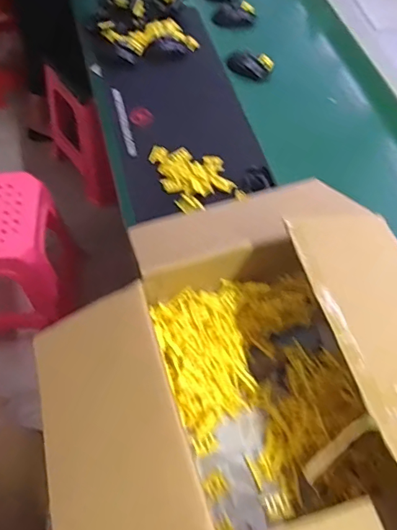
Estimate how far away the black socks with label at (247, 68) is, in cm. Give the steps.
Edges: (227, 57), (272, 72)
Physical span ≈ 11.8 cm
Span in pixels = √((272 − 227)² + (72 − 57)²) = 47 px
Focal length ≈ 470 px
Distance from the camera = focal length × physical span ÷ span in pixels = 470 × 11.8 ÷ 47 = 118.0 cm
